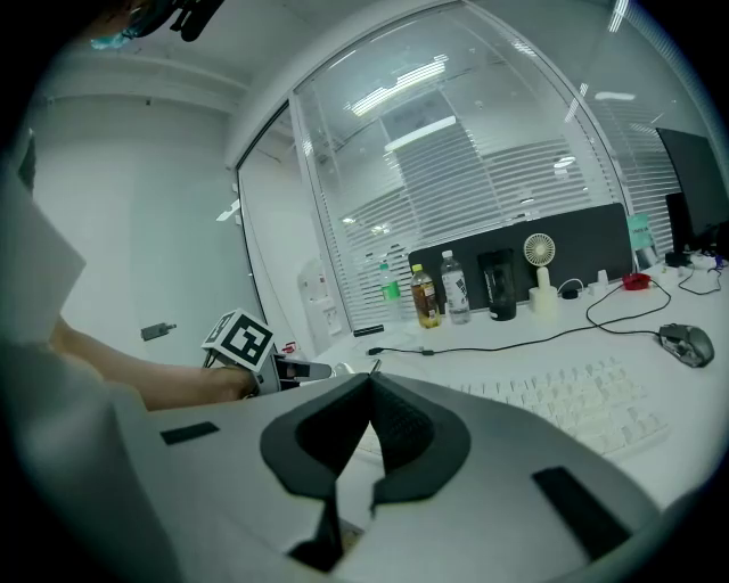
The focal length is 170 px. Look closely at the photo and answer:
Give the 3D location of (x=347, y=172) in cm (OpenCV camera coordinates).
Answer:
(-9.3, -55.6, 72.6)

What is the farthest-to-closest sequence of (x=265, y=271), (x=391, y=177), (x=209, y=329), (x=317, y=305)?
(x=317, y=305) > (x=265, y=271) > (x=209, y=329) > (x=391, y=177)

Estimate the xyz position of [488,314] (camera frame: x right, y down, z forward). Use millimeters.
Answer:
(376, 79, 473)

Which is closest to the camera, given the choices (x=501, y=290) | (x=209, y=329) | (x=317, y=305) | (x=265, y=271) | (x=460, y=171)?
(x=501, y=290)

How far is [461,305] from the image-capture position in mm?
465

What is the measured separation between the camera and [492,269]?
1.293 feet

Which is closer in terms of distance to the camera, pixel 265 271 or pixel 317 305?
pixel 265 271

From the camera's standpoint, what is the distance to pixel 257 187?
175.2cm

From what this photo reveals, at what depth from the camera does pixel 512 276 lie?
378 millimetres

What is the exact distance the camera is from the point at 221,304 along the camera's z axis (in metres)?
1.07

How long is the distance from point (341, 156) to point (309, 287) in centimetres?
158.1

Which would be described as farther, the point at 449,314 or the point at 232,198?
the point at 232,198

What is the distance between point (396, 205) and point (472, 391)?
65.4cm

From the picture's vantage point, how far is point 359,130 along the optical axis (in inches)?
25.98

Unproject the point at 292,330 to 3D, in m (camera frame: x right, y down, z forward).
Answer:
(-0.853, 0.469, 1.839)

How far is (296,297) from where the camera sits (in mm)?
1985

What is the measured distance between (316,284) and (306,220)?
1.03 metres

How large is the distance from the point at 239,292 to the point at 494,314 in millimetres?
1594

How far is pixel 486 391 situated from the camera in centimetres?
21.1

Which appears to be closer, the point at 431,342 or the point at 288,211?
the point at 431,342

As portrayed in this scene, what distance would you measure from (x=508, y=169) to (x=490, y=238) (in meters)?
0.29

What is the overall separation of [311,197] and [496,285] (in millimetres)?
874

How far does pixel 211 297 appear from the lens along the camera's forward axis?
1014 mm
